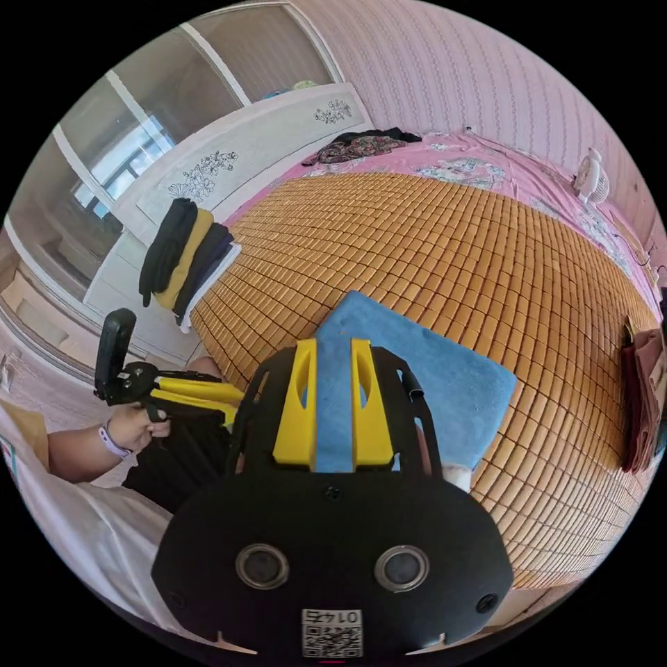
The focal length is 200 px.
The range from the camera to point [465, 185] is 15.4 in.
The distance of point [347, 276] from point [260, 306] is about 7.8 in.
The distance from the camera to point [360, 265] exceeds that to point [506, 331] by 5.6 in.
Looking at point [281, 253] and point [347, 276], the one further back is point [281, 253].
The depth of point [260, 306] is 15.9 in.
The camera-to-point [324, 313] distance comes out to 13.4 in.
